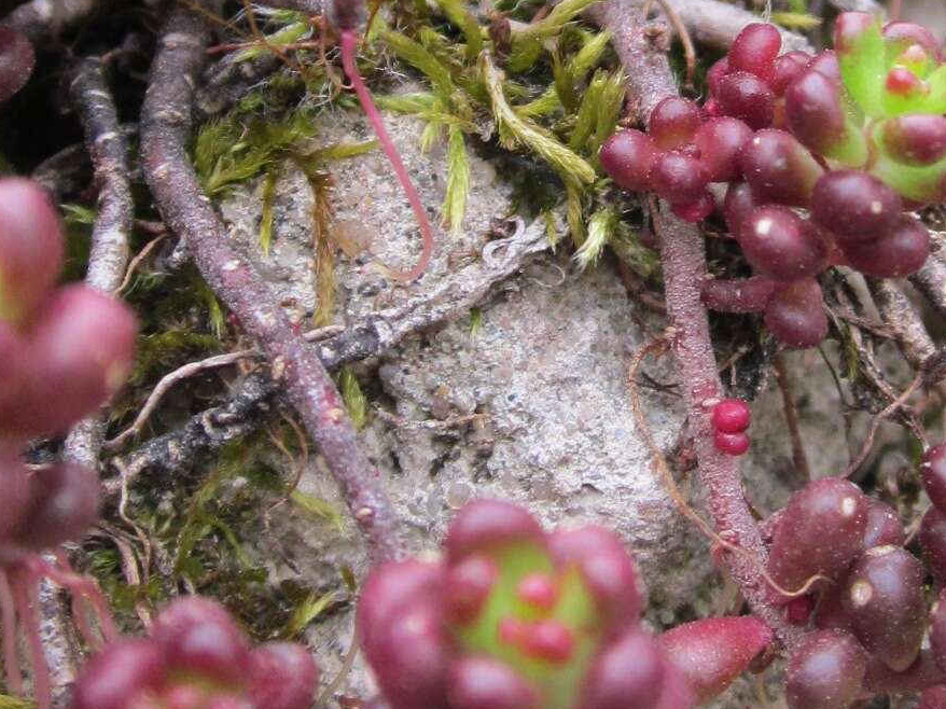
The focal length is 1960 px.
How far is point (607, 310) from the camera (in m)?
0.092
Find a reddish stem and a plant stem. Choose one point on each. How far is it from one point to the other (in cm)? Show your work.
Reddish stem: at (249, 286), depth ≈ 8.3 cm
Plant stem: at (675, 261), depth ≈ 8.8 cm
Difference across the image ≈ 1.8 cm
Depth difference = 8.8 - 8.3 = 0.5 cm
Total distance = sqrt(difference across the image^2 + depth difference^2) = sqrt(1.8^2 + 0.5^2) = 1.9 cm
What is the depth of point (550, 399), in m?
0.089
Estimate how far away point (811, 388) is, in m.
0.099
